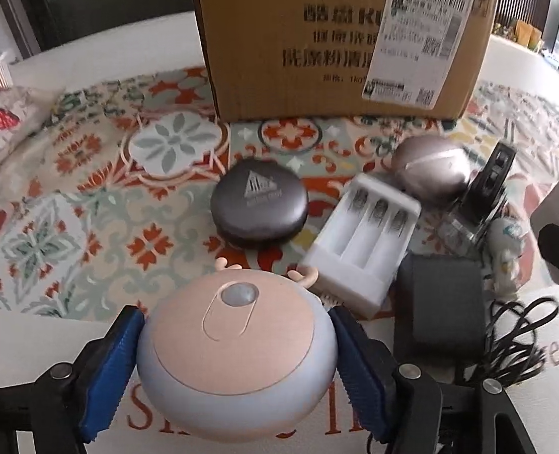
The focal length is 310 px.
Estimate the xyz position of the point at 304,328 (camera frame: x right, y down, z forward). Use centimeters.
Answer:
(0.8, 3.2, 9.3)

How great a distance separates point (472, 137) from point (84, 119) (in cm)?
39.3

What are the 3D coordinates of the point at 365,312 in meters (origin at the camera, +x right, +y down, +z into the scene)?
(0.044, 0.042, 0.148)

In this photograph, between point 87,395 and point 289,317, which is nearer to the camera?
point 87,395

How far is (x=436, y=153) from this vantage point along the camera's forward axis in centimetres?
18.4

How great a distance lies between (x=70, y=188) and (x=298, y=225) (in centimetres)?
18.1

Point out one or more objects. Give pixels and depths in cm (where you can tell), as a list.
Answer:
- silvery oval case [431, 166]: 18.1 cm
- coiled cord [513, 349]
- triangle logo [260, 184]: 16.6 cm

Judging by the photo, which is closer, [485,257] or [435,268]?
[435,268]

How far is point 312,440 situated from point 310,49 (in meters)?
0.234

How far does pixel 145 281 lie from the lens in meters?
0.161

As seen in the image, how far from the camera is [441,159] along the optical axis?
0.597ft

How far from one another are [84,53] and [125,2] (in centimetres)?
20.9

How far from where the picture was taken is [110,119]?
26.0cm

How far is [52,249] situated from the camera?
0.172m

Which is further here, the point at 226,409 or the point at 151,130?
the point at 151,130

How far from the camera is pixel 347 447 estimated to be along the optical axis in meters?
0.114

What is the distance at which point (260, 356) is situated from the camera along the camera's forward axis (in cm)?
8.4

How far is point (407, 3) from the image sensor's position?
0.543 feet
